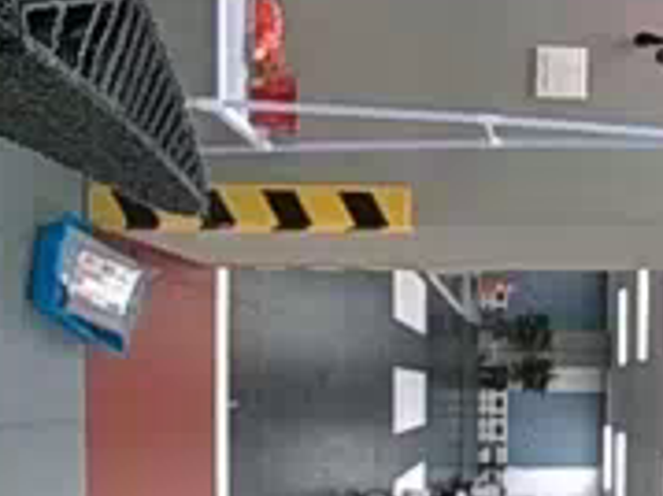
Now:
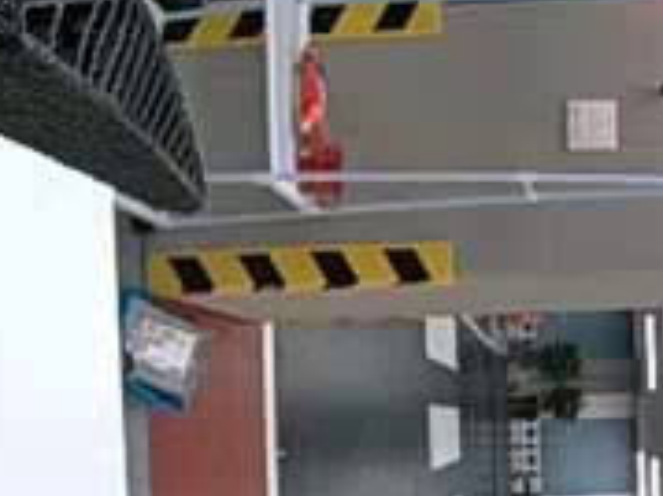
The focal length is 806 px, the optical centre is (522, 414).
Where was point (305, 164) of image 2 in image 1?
[257, 93]
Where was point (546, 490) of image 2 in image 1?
[512, 461]
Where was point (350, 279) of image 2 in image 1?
[303, 222]
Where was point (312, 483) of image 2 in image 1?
[266, 438]
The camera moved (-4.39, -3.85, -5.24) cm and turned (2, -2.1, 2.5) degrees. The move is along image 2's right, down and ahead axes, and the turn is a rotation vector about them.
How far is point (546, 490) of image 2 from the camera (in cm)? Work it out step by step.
In image 1: (512, 461)
Lens distortion: small
With the camera's turn undone = (512, 461) rotated by (-2, 2.1, -2.5) degrees = (544, 489)
Disparity in x = 544 - 546 = -2 px, too small to triangulate
Depth: about 1110.3 cm
